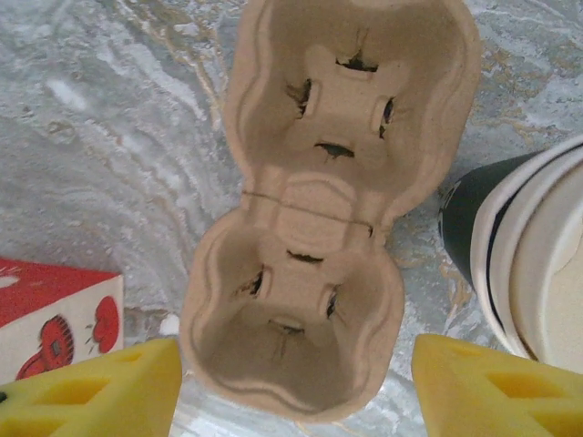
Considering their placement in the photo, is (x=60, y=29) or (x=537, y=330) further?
(x=60, y=29)

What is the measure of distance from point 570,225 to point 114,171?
25.5cm

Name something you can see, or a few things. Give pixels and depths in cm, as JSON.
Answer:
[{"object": "brown cup carrier", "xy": [319, 209], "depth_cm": 16.2}, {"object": "black paper cup", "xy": [465, 218], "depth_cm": 15.0}]

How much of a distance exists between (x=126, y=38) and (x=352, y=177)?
18.4 cm

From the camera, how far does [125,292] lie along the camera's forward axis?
260mm

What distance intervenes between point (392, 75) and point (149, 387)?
177 millimetres

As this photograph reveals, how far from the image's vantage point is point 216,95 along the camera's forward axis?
0.231 metres

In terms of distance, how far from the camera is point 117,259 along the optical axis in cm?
25.7

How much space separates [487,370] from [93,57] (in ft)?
0.917

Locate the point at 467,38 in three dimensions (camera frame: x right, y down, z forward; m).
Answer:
(0.071, -0.074, 0.144)

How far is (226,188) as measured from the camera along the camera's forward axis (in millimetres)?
238

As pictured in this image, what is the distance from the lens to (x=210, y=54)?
0.228 m

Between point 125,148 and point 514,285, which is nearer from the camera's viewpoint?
point 514,285

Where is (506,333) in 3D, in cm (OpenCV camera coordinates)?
(6.7, 3.6, 11.0)

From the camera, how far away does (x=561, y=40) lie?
0.654ft

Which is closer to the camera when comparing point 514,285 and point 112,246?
point 514,285

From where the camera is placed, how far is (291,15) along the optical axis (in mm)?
159

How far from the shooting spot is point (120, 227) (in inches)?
9.96
